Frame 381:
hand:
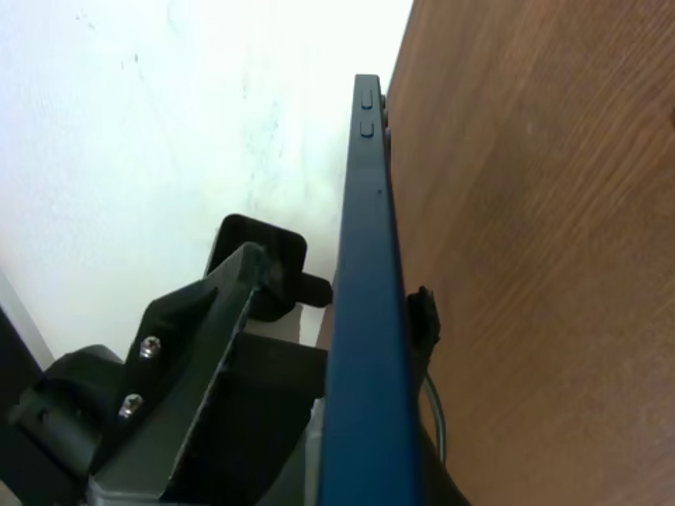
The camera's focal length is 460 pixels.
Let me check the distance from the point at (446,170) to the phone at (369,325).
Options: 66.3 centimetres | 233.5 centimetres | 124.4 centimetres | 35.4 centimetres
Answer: 35.4 centimetres
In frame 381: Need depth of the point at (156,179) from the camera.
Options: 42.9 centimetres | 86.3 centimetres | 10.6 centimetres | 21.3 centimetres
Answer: 42.9 centimetres
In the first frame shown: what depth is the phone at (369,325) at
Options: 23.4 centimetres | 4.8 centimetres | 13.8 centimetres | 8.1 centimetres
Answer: 8.1 centimetres
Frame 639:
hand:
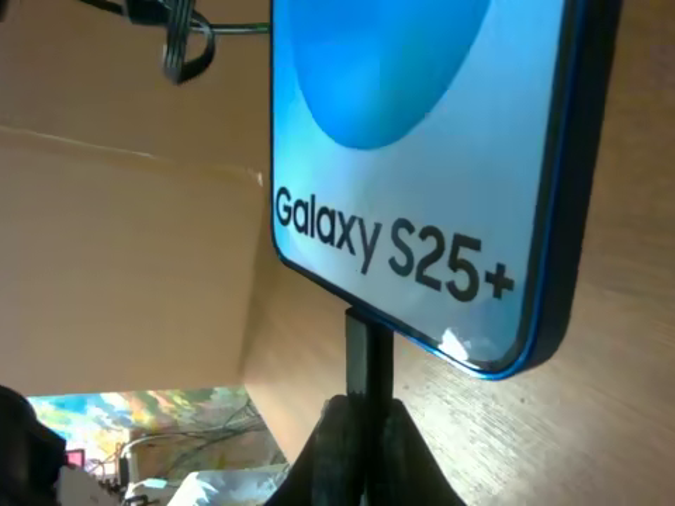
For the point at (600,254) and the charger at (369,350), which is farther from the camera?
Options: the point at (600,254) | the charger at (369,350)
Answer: the point at (600,254)
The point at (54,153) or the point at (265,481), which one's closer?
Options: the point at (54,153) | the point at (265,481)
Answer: the point at (54,153)
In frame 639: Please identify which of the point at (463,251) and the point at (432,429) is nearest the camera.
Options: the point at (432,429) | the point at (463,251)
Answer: the point at (463,251)
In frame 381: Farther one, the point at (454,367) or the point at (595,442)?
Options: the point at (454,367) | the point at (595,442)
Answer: the point at (454,367)
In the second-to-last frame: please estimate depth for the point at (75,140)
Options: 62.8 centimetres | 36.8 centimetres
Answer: 36.8 centimetres
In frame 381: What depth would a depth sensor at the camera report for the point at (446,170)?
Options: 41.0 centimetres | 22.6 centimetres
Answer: 41.0 centimetres
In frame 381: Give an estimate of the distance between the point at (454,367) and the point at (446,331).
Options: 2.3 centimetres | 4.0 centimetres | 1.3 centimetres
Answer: 4.0 centimetres
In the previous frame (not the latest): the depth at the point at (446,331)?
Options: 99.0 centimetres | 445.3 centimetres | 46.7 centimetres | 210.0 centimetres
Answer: 46.7 centimetres
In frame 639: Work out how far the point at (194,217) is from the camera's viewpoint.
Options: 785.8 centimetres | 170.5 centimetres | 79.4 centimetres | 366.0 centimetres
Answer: 79.4 centimetres
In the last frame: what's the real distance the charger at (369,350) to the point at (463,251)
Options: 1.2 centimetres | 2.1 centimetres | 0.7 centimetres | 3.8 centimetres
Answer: 3.8 centimetres
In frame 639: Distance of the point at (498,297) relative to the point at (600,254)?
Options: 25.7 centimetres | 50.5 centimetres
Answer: 25.7 centimetres
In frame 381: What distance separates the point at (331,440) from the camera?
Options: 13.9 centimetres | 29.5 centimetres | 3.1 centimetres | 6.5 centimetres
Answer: 6.5 centimetres
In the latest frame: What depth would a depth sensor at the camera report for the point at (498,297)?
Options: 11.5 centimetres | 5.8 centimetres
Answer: 5.8 centimetres
